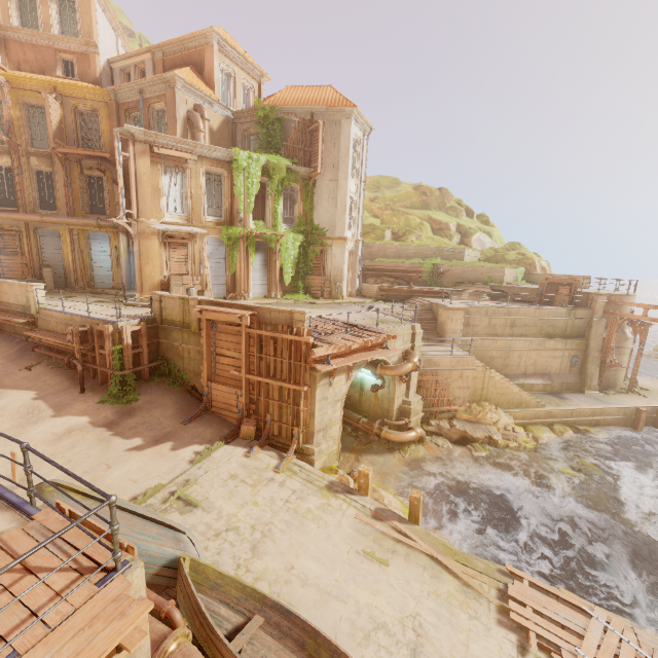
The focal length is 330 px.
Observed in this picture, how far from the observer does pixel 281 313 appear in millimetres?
12469

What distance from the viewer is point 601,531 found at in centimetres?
1366

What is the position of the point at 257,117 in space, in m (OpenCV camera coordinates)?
(-5.02, -14.84, 23.11)

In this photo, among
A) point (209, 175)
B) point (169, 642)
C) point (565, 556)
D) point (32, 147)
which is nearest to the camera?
point (169, 642)

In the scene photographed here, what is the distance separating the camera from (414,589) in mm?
8648

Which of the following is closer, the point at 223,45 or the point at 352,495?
the point at 352,495

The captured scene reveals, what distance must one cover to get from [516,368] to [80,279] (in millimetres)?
30960

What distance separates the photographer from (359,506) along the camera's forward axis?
35.8ft

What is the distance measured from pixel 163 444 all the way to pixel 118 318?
578 cm

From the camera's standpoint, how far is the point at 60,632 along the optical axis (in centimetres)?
312

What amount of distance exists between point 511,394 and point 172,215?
2276cm

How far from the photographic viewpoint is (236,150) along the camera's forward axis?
64.3 feet

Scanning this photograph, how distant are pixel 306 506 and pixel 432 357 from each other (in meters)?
10.9

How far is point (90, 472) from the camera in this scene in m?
10.2

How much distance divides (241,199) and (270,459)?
15.7 m

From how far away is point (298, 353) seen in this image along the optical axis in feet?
40.0

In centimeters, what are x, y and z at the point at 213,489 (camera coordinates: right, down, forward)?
(-364, 506, 1034)

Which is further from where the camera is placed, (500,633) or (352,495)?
(352,495)

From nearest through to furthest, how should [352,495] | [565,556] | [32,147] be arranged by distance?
[352,495], [565,556], [32,147]

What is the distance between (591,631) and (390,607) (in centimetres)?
520

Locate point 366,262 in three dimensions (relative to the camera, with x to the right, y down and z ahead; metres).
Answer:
(3.28, -5.79, 28.75)

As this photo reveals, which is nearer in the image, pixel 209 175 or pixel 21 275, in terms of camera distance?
pixel 209 175

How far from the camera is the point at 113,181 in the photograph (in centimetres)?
2152
